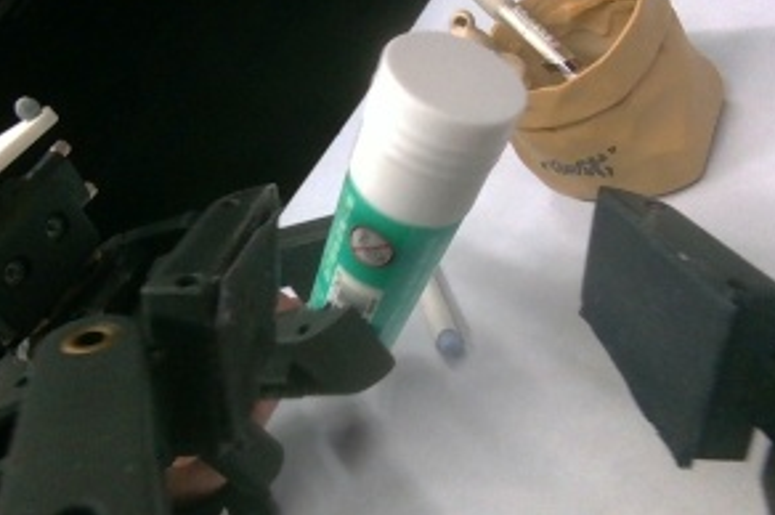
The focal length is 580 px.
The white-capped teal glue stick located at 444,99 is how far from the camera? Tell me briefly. Roughly 9.0cm from the viewpoint.
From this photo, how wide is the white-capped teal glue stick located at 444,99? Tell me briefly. Probably around 2.3cm.
